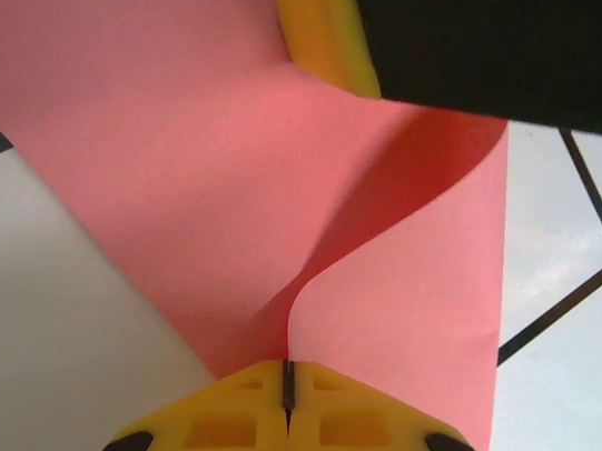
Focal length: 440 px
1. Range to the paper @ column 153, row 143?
The camera is 93 millimetres from the paper @ column 153, row 143.
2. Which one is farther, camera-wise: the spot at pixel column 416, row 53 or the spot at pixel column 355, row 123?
The spot at pixel column 355, row 123 is deeper.
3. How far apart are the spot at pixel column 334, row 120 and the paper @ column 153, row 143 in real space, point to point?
approx 42 millimetres
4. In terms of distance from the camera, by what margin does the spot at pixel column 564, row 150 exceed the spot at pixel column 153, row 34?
Roughly 32 millimetres.
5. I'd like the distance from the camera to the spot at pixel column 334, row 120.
Somewhere near 105 millimetres.
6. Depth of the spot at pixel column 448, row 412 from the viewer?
The spot at pixel column 448, row 412 sits about 111 millimetres away.
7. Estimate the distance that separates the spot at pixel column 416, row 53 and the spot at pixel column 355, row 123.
44 millimetres or so.
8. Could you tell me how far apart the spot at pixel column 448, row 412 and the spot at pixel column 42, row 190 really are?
Just about 107 millimetres.
